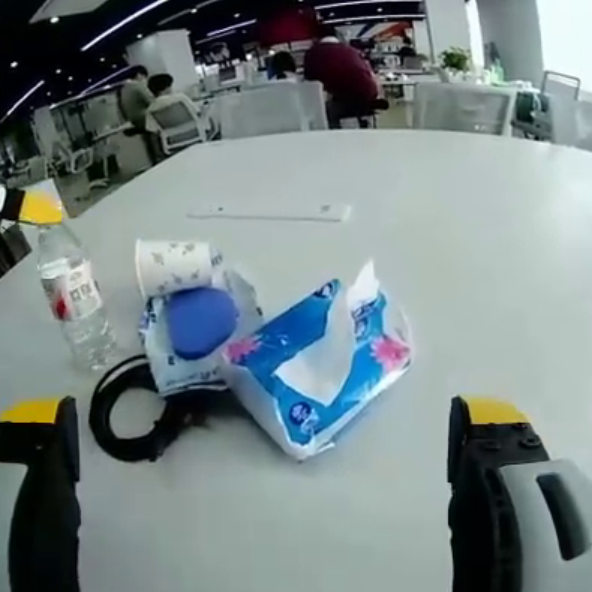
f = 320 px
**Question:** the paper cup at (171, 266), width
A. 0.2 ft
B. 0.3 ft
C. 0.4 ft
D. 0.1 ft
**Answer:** A

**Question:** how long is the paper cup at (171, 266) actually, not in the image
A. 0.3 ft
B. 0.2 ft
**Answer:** A

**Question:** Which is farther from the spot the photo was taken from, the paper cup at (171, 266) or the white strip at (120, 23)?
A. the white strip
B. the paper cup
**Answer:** A

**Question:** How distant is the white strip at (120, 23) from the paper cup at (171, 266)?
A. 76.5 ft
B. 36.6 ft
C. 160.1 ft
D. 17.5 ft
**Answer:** D

